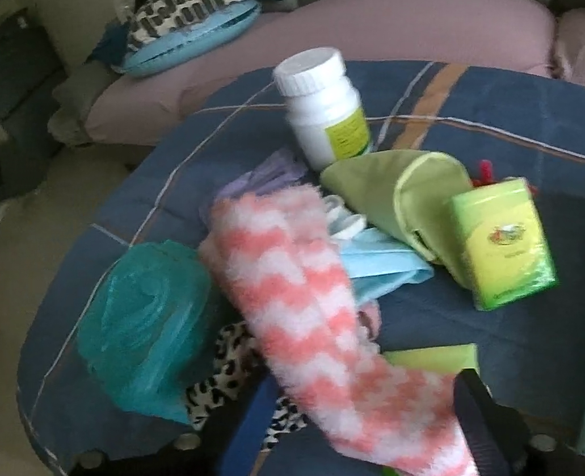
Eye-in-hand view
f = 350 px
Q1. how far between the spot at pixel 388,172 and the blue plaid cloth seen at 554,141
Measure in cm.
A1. Just about 15.3cm.

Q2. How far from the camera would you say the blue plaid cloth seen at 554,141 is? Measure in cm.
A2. Roughly 21.1cm from the viewpoint.

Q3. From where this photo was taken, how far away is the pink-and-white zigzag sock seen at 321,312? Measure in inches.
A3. 4.5in or so.

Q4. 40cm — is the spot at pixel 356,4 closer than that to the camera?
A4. no

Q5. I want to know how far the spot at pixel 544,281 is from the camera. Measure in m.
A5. 0.139m or so.

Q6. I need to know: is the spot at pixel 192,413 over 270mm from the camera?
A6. no

